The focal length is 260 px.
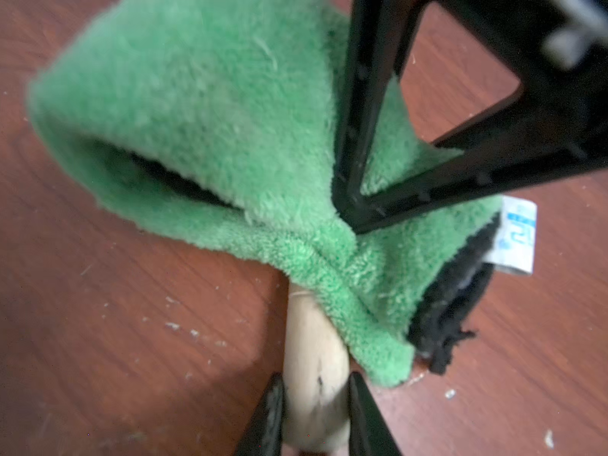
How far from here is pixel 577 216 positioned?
181 millimetres

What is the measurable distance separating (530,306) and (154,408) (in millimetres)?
190

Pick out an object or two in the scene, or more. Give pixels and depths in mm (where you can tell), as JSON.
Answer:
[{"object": "black strap", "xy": [452, 307]}, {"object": "held sickle", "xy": [314, 368], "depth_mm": 83}]

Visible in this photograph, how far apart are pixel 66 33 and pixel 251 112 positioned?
0.448 feet

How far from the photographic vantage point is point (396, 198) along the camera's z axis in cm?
7.6

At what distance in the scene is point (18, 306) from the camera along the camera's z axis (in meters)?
0.091

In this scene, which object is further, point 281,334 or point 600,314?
point 600,314

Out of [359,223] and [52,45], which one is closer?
[359,223]

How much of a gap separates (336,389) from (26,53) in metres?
0.191

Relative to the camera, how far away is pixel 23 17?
13.4cm

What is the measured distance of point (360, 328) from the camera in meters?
0.086

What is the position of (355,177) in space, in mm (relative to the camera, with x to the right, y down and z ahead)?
(17, -15, 82)

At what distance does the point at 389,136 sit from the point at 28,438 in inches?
5.44

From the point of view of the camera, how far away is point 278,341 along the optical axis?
10.3 centimetres

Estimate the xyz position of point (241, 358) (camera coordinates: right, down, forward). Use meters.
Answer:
(-0.024, 0.047, 0.098)

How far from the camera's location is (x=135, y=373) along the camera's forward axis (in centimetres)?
9.0

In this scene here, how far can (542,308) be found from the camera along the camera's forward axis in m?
0.142

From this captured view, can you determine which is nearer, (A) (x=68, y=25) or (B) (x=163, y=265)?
(B) (x=163, y=265)
